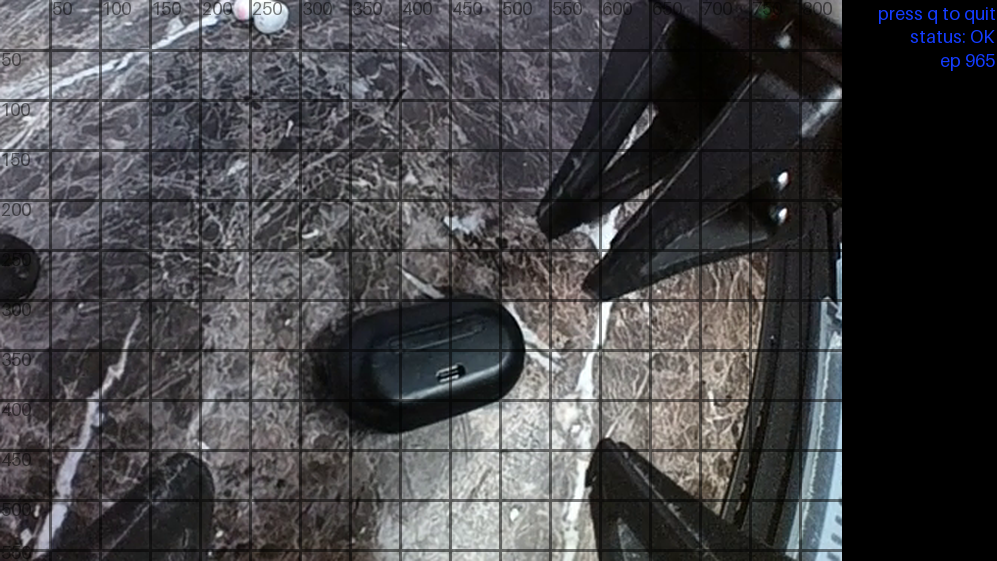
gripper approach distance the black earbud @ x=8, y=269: 6 centimeters
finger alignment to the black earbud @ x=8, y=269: left by 13 centimeters / up by 1 centimeter
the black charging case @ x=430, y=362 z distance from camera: 15 centimeters
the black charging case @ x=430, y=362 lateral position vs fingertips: right by 1 centimeter
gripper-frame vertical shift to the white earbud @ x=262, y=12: up by 8 centimeters
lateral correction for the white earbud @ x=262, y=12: left
